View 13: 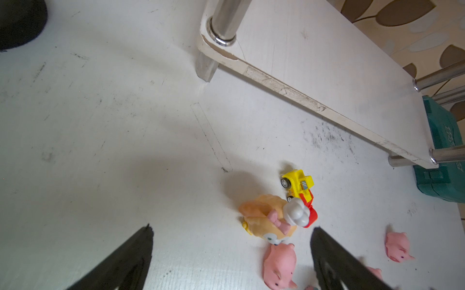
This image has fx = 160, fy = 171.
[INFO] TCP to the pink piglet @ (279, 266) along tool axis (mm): 38
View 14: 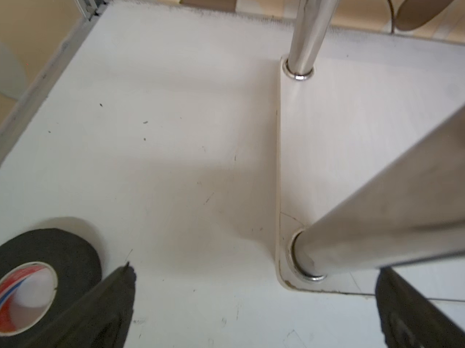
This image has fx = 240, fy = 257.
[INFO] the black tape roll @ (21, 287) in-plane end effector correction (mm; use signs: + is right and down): (-180, 90)
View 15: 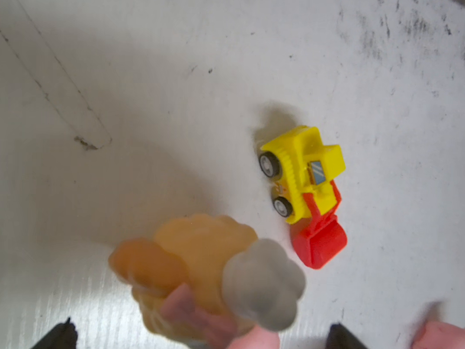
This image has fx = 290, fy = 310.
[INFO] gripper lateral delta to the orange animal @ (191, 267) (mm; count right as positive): -3
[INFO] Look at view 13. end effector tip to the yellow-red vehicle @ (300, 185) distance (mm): 148
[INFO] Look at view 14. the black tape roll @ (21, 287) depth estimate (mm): 187
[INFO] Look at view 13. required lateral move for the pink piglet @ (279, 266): right
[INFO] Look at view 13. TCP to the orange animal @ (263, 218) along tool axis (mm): 41
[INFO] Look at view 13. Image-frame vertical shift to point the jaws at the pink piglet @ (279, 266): down
